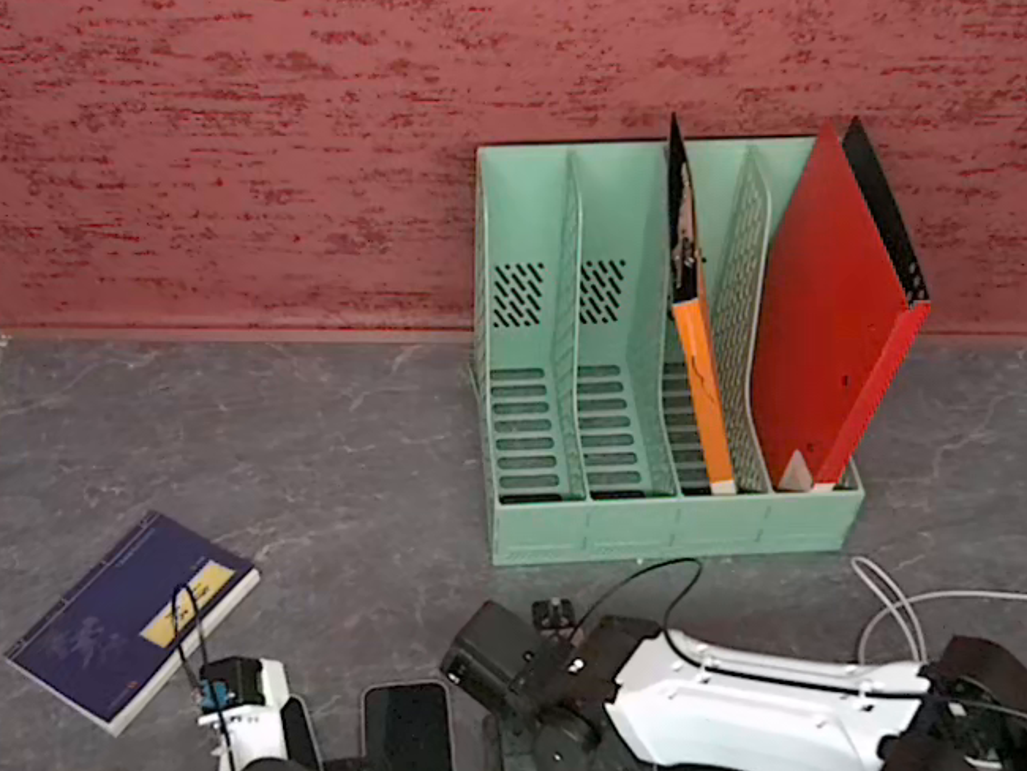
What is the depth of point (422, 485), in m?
1.119
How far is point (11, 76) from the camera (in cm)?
102.7
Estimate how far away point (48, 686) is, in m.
0.963
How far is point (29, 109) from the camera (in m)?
1.053
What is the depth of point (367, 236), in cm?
116.9
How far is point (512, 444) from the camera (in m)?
1.145
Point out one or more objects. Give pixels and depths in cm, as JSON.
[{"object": "green file organizer", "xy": [591, 432], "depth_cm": 115.4}, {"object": "orange folder", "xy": [683, 226], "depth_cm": 89.9}, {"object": "red folder", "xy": [825, 305], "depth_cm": 99.9}]
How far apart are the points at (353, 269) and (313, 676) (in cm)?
44.6
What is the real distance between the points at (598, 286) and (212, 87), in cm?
41.0
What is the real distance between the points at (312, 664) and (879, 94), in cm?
72.2
